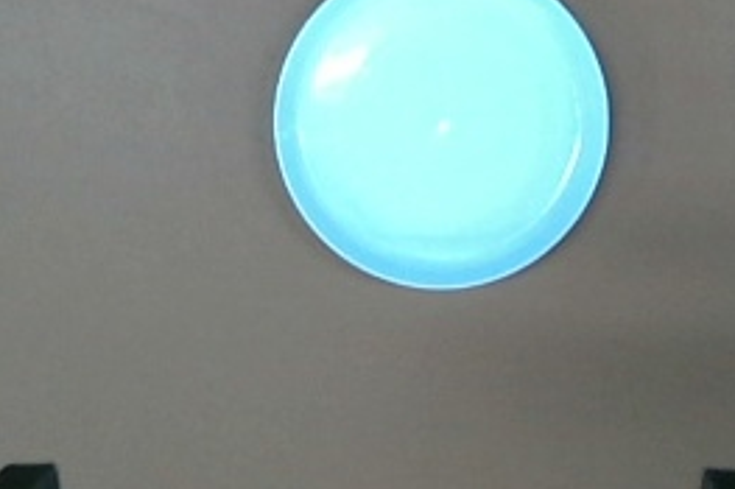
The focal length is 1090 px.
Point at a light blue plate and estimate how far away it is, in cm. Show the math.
Pixel: (442, 88)
Edges: (275, 122), (607, 122)
Size in the image = 607 - 275 = 332 px
Actual size ≈ 18.5 cm
Depth = focal length × actual size / size in the image = 1090 × 18.5 / 332 = 60.7 cm
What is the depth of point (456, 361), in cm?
61.9
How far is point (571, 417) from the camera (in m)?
0.618
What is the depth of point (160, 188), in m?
0.619
